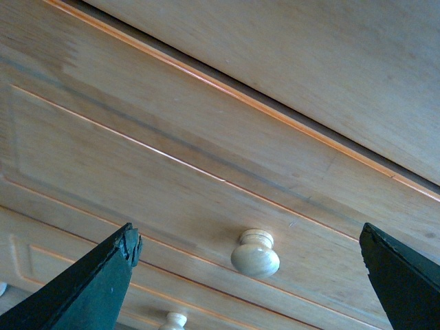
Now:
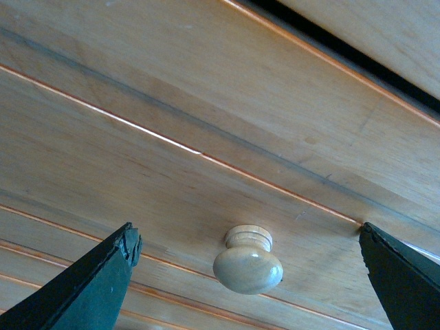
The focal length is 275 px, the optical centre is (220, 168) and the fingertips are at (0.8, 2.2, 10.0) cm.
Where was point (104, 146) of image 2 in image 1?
[161, 174]
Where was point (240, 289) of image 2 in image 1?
[249, 273]
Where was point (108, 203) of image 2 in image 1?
[158, 210]
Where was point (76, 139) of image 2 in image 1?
[144, 169]
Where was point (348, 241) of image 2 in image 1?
[328, 243]
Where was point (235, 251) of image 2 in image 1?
[246, 246]
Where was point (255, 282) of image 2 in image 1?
[259, 268]
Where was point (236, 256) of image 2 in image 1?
[247, 249]
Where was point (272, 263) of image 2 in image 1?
[272, 255]
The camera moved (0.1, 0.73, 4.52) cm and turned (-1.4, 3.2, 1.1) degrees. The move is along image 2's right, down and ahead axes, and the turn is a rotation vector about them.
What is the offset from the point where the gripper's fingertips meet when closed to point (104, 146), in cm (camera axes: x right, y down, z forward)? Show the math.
In image 1: (161, 174)
Lens distortion: small
Corrected for the turn = (161, 174) rotated by (1.4, -3.2, -1.1) degrees = (145, 169)
Shift in x = 145 - 104 = 41 px
Pixels from centre = 145 - 220 = -75 px
Depth = (focal length * move right - pixels from centre * move ahead) / shift = (275 * 0.1 - (-75) * 4.52) / 41 = (27.5 - (-339)) / 41 = 366.5 / 41 = 8.9 cm
Right of the camera = (x - centre x) * depth / focal length = (104 - 220) * 8.9 / 275 = -3.8 cm
Down from the camera = (y - centre y) * depth / focal length = (146 - 168) * 8.9 / 275 = -0.7 cm
Offset = (right, down, depth) - fingertips = (-3.8, -0.7, 8.9) - (0.8, 2.2, 10.0) = (-4.6, -2.9, -1.1) cm
Between the fingers? no
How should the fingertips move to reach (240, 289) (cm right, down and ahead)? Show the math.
In image 1: (249, 273)
Lens distortion: small
Corrected for the turn = (249, 273) rotated by (1.4, -3.2, -1.1) degrees = (235, 264)
Shift in y = 264 - 289 = -25 px
Pixels from centre = 264 - 168 = 96 px
Depth = (focal length * move down - pixels from centre * move ahead) / shift = (275 * 0.73 - 96 * 4.52) / (-25) = (200.75 - 433.92) / (-25) = -233.17 / (-25) = 9.3 cm
Right of the camera = (x - centre x) * depth / focal length = (240 - 220) * 9.3 / 275 = 0.7 cm
Down from the camera = (y - centre y) * depth / focal length = (289 - 168) * 9.3 / 275 = 4.1 cm
Offset = (right, down, depth) - fingertips = (0.7, 4.1, 9.3) - (0.8, 2.2, 10.0) = (-0.1, 1.9, -0.7) cm
Between the fingers? maybe
